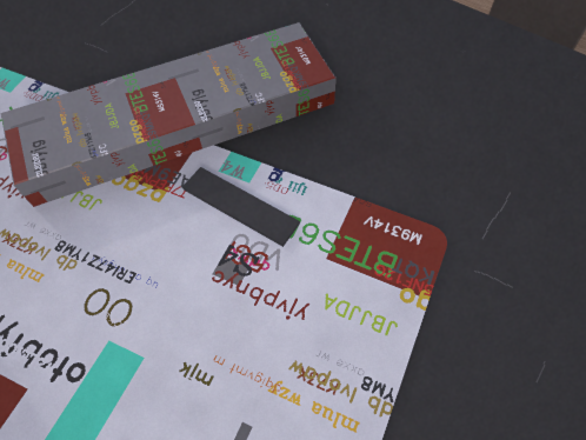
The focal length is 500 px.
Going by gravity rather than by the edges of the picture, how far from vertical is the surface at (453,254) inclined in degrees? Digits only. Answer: 89
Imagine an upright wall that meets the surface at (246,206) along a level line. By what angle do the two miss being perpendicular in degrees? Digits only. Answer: 0
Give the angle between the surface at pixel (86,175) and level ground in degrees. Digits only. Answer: 90
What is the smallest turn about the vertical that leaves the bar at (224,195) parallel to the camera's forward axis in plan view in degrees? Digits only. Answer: 55
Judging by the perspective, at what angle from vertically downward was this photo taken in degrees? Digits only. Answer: 30
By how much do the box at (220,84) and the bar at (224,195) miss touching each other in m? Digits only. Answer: 0.015
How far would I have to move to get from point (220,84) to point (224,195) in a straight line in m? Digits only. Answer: 0.074
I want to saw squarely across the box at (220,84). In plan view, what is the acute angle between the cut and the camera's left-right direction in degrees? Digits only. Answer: 69
